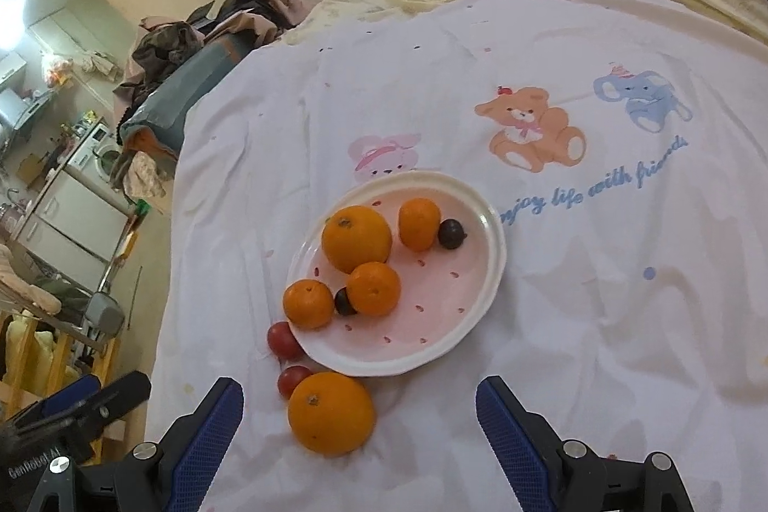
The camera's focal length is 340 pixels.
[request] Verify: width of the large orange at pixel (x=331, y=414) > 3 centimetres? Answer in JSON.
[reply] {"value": true}
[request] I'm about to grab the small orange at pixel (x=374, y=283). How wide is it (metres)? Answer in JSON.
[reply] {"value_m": 0.043}
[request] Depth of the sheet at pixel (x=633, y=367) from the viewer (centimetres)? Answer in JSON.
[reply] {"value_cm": 16.6}
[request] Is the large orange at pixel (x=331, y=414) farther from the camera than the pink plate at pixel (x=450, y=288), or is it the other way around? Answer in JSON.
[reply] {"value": "pink plate"}
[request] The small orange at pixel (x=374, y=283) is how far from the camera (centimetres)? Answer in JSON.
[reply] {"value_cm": 26.1}
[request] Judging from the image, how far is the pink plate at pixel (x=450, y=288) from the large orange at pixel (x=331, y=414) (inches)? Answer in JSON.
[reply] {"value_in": 5.3}
